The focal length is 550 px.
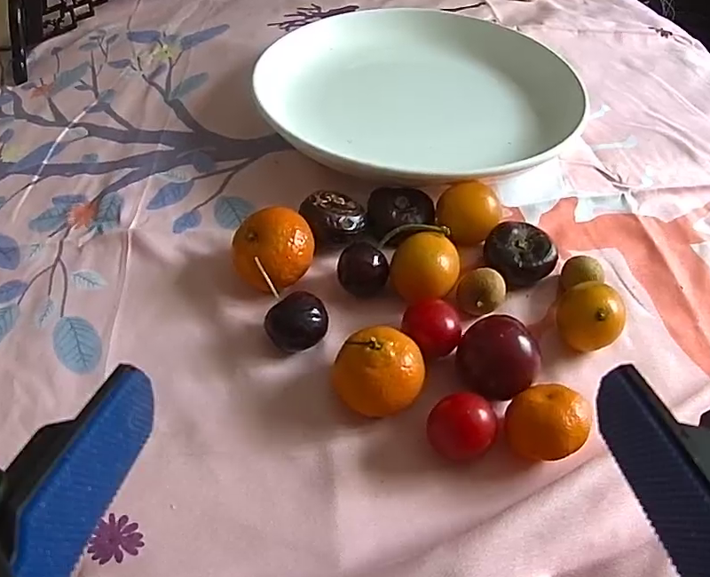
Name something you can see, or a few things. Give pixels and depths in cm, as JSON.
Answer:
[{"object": "orange", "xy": [468, 210], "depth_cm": 30.0}]

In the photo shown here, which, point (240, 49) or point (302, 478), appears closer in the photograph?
point (302, 478)

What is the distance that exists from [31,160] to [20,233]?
0.09 meters

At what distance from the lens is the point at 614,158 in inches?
14.36

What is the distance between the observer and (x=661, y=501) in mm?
80

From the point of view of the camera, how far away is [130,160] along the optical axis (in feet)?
1.22

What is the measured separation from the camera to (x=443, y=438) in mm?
220

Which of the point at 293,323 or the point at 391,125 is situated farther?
the point at 391,125

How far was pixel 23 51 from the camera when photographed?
0.48 metres

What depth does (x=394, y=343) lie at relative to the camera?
9.28 inches

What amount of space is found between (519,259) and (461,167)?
0.10m

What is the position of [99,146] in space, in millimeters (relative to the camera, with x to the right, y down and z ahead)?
(-203, -106, 387)

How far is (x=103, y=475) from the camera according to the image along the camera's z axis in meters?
0.09

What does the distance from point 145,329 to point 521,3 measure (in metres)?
0.56

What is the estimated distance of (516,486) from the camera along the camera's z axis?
8.70 inches

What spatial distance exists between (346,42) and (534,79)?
0.554 ft

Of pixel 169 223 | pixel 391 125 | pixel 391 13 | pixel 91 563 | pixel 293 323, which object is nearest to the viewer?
pixel 91 563

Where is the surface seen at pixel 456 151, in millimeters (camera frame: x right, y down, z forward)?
(70, -94, 364)
